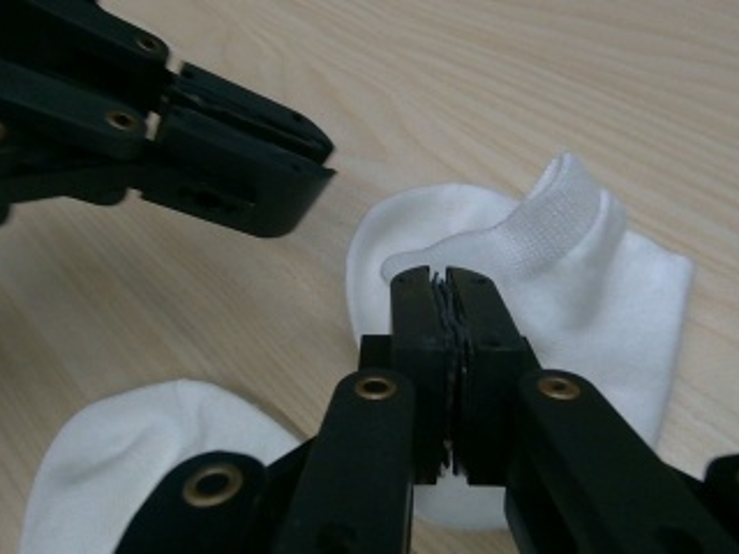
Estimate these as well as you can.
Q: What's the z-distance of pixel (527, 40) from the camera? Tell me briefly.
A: The range from the camera to pixel (527, 40) is 22.1 centimetres.
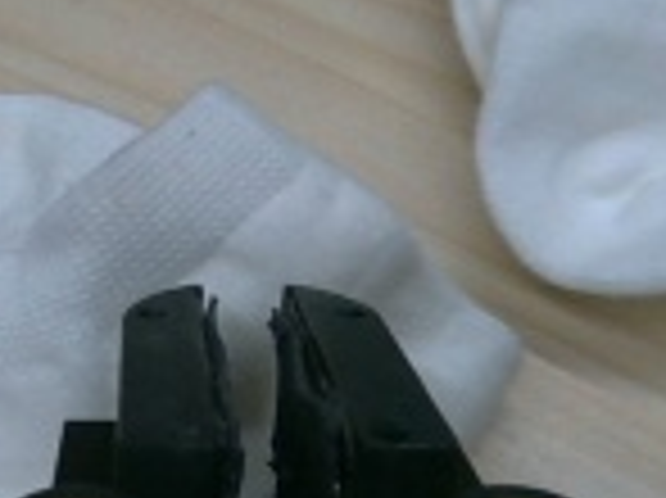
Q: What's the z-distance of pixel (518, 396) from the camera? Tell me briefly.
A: The range from the camera to pixel (518, 396) is 13.5 centimetres.
